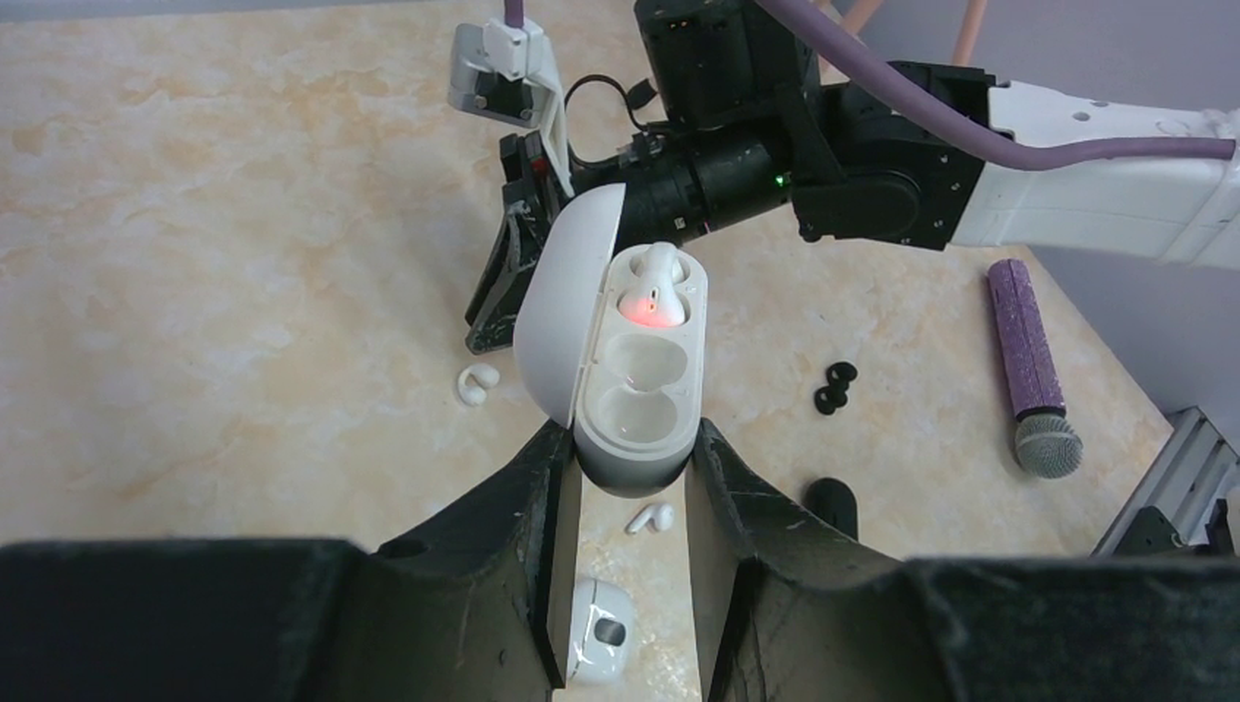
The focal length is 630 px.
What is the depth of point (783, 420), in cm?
48.8
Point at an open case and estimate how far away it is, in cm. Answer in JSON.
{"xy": [563, 307], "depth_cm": 12.1}
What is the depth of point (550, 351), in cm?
11.9
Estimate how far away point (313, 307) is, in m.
0.383
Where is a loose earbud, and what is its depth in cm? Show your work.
Location: (474, 383)
Edges: (461, 401), (489, 364)
Apparent span = √((489 − 461)² + (401 − 364)²) = 46 px
Real span ≈ 2.9 cm
Depth = focal length × real span / apparent span = 630 × 2.9 / 46 = 39.7 cm
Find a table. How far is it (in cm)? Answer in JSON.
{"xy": [221, 220], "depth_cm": 38.4}
